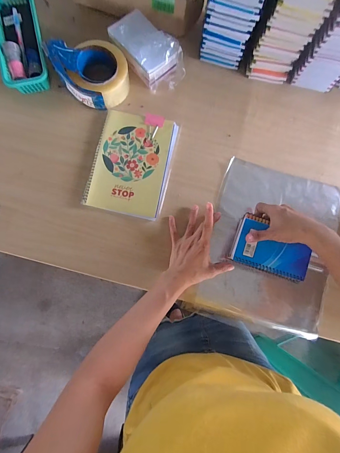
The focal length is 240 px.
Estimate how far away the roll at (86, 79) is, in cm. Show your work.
Edges: (51, 64), (128, 64)
Real size ≈ 16.5 cm
Size in pixels = 128 - 51 = 77 px
Distance from the camera = focal length * real size / size in pixels = 240 * 16.5 / 77 = 51.4 cm
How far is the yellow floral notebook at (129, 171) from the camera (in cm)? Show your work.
Edges: (141, 117), (119, 213)
Real size ≈ 21.4 cm
Size in pixels = sqrt((141 - 119)^2 + (213 - 117)^2) = 98 px
Distance from the camera = focal length * real size / size in pixels = 240 * 21.4 / 98 = 52.4 cm
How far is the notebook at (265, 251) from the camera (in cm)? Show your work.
Edges: (235, 235), (310, 259)
Real size ≈ 14.9 cm
Size in pixels = sqrt((310 - 235)^2 + (259 - 235)^2) = 79 px
Distance from the camera = focal length * real size / size in pixels = 240 * 14.9 / 79 = 45.3 cm
